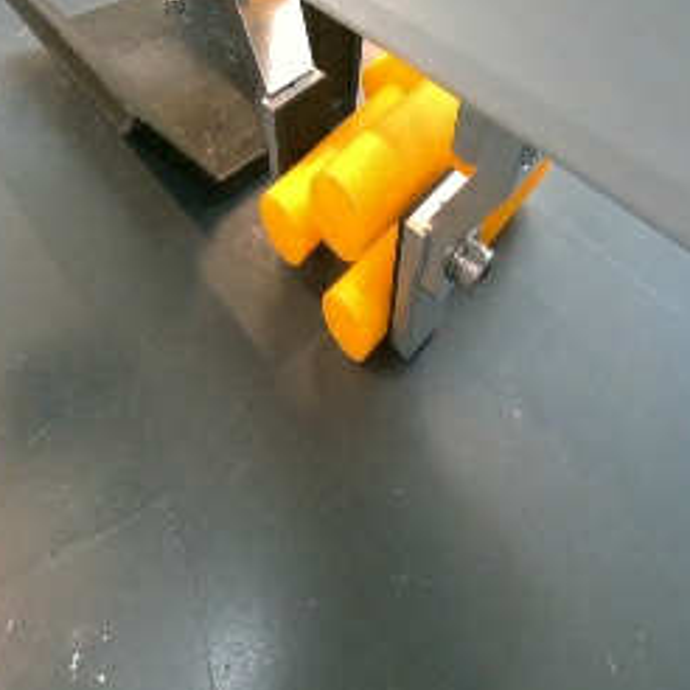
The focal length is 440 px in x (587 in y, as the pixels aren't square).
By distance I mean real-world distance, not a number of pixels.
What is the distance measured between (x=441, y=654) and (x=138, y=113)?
0.137m

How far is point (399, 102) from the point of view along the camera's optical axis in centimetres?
12.4

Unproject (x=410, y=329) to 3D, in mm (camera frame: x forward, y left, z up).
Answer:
(132, -20, 3)

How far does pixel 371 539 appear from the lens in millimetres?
113

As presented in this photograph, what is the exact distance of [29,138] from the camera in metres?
0.172

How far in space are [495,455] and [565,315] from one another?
0.055 metres

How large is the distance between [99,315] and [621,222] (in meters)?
0.203

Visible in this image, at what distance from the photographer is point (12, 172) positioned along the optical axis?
16.2 centimetres

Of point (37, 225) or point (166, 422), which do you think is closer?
point (166, 422)

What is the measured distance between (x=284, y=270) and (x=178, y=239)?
40 mm

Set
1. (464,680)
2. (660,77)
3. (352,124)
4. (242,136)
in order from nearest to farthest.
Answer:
1. (660,77)
2. (464,680)
3. (352,124)
4. (242,136)

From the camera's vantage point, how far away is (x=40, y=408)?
120 millimetres

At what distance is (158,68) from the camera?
19.1 cm

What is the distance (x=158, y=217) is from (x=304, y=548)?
106mm

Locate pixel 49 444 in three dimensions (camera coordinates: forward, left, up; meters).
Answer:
(0.116, 0.080, -0.020)

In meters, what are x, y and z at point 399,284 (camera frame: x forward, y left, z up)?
(0.126, -0.016, 0.013)

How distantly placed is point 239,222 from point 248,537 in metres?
0.089

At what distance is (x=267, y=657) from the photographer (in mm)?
98

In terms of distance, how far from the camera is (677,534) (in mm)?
123

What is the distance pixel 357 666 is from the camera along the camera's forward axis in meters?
0.100

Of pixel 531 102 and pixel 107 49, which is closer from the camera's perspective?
pixel 531 102

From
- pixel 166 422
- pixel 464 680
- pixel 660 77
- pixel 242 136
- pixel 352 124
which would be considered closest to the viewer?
pixel 660 77
